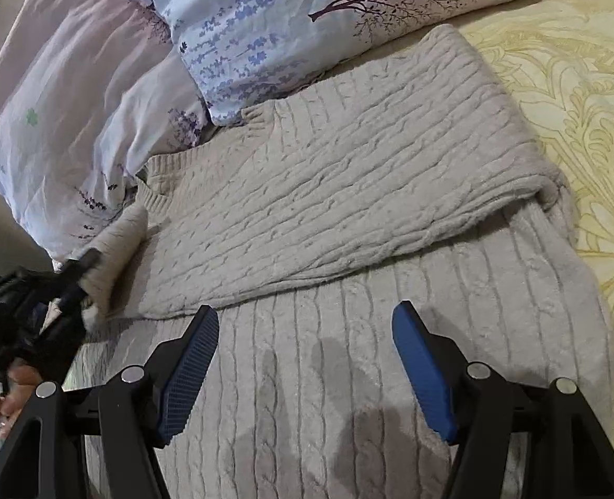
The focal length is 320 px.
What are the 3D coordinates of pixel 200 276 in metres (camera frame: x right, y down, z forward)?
(-0.075, 0.020, 0.218)

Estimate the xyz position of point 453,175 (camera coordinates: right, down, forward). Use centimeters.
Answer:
(6.4, -3.2, 12.7)

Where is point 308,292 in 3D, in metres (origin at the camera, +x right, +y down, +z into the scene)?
(0.001, 0.022, 0.168)

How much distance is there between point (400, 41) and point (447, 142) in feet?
0.516

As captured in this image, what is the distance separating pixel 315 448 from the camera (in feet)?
0.424

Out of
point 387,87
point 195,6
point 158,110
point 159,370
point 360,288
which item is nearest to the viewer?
point 159,370

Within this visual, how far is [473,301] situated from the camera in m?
0.119

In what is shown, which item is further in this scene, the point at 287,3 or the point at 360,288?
the point at 287,3

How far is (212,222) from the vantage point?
0.244 metres

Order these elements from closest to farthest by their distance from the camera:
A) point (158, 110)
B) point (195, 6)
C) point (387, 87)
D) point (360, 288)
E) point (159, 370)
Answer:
point (159, 370) → point (360, 288) → point (387, 87) → point (195, 6) → point (158, 110)

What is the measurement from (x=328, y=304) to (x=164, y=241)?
0.190 metres

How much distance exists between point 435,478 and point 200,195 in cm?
28.0

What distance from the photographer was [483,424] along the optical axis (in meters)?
0.056

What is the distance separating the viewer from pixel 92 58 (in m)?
0.247

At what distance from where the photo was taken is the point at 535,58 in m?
0.139

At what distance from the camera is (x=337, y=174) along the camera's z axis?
0.596 feet

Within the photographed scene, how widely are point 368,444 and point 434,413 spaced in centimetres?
6.0

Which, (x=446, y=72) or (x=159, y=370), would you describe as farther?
(x=446, y=72)

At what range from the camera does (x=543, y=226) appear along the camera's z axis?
100 mm

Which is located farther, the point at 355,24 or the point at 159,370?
the point at 355,24

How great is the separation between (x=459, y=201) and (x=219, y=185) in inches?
8.21

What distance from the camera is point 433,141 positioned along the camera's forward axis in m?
0.146
